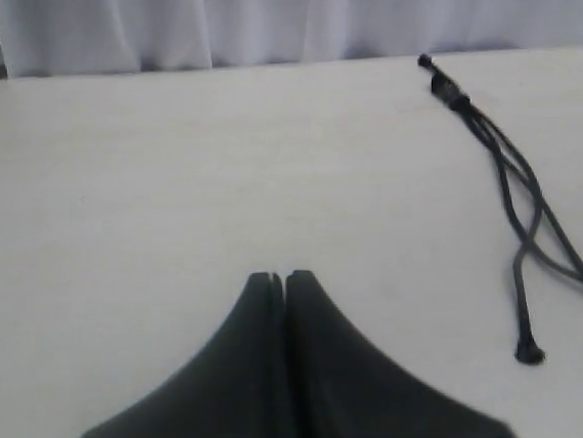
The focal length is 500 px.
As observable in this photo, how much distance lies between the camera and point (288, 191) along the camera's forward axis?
52.5 cm

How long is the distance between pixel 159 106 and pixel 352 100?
246mm

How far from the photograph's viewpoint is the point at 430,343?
410 mm

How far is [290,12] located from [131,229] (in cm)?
36.2

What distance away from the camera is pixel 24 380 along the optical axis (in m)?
0.373

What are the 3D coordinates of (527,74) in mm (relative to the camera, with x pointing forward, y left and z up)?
(713, -331, 204)

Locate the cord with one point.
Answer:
(453, 96)

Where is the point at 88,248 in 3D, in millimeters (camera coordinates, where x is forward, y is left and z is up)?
(461, 186, -27)

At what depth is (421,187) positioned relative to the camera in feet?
1.770

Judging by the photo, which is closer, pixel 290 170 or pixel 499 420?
pixel 499 420

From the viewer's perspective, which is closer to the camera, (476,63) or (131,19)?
(131,19)

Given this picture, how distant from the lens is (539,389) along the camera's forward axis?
38.8 centimetres

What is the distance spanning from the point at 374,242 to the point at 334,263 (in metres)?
0.049

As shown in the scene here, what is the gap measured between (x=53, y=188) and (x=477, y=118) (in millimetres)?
493

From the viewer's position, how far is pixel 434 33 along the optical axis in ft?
2.347

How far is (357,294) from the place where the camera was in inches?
17.30

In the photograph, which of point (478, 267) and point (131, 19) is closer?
point (478, 267)

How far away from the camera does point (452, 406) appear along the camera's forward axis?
0.064m
